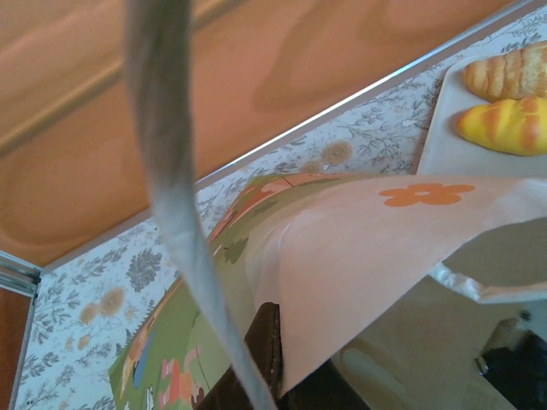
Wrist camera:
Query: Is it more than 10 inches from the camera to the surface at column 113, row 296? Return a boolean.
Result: true
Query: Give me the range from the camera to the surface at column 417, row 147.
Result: The camera is 38.3 centimetres from the surface at column 417, row 147.
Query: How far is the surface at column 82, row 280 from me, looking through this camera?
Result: Roughly 49.3 centimetres.
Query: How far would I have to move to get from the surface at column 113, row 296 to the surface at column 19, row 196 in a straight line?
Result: The distance is about 20.2 centimetres.
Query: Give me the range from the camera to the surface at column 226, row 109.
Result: The camera is 46.4 centimetres from the surface at column 226, row 109.
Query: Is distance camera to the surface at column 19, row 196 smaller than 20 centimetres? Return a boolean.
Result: false
